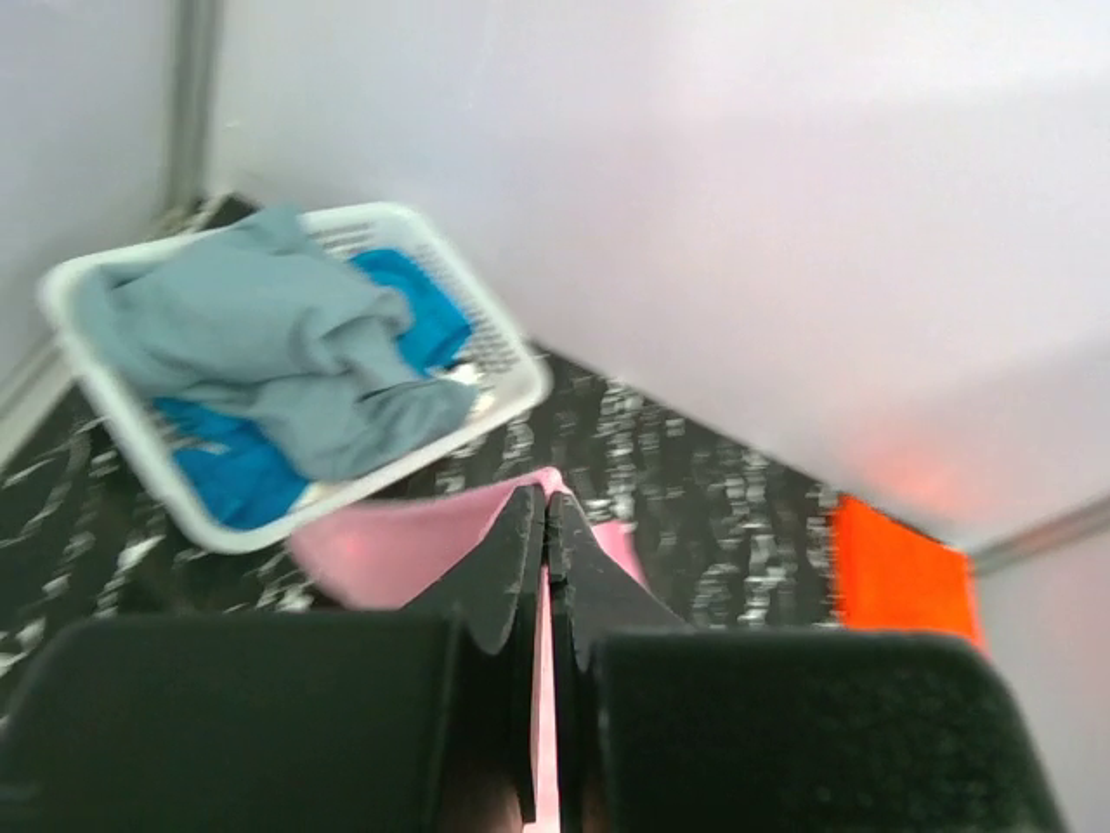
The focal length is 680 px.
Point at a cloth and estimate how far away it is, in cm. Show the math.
Position in the image: (255, 328)
Opposite edges: (166, 261), (406, 452)
Span in pixels = sqrt((406 - 166)^2 + (452 - 261)^2) = 307 px
Actual span ≈ 22.8 cm
Depth = focal length * actual span / span in pixels = 680 * 22.8 / 307 = 50.5 cm
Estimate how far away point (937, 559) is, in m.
0.949
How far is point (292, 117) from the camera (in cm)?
65.0
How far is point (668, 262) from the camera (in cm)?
71.8
